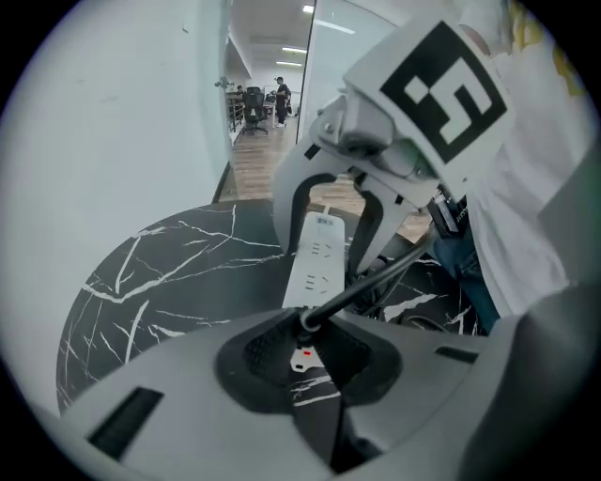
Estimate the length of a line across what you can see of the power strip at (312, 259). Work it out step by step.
Physical span ~ 5.2 cm
Edges: (295, 255), (343, 268)
Apparent span = sqrt((343 - 295)**2 + (268 - 255)**2) = 50 px
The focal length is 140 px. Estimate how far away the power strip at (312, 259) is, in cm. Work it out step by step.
Depth = focal length * physical span / apparent span = 140 * 5.2 / 50 = 14.6 cm
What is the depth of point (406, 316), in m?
0.142
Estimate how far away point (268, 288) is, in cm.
14.9
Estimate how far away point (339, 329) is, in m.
0.072
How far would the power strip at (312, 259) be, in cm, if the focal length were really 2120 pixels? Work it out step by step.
Depth = focal length * physical span / apparent span = 2120 * 5.2 / 50 = 220.5 cm
